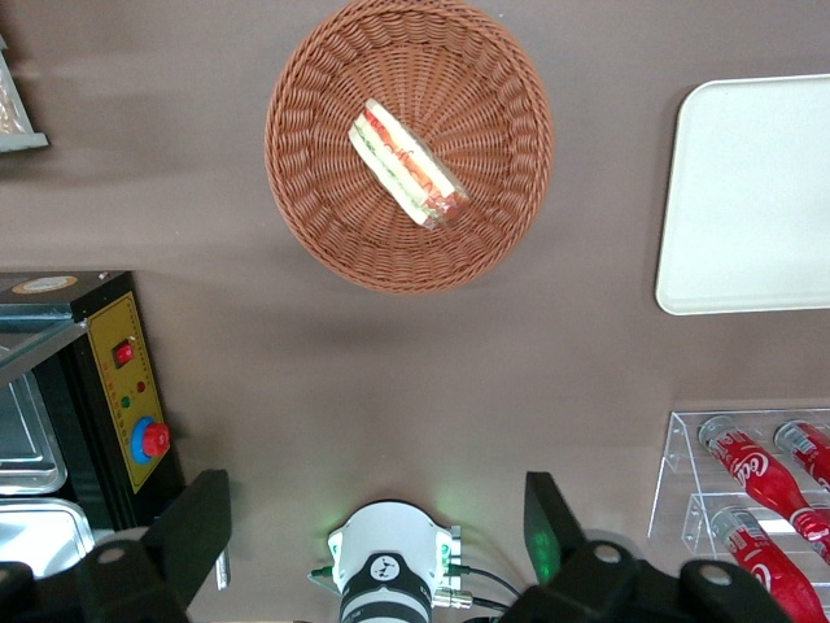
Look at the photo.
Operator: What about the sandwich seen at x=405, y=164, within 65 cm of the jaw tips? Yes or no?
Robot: Yes.
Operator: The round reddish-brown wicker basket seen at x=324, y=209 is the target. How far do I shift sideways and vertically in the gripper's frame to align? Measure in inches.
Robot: Left by 3.6 in, then up by 4.2 in.
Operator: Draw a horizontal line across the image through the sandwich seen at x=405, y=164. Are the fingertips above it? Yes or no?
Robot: No.
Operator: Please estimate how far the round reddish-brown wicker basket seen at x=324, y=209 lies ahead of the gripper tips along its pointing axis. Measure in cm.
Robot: About 42.8 cm.
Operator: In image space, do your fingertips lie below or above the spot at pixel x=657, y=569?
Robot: Above.
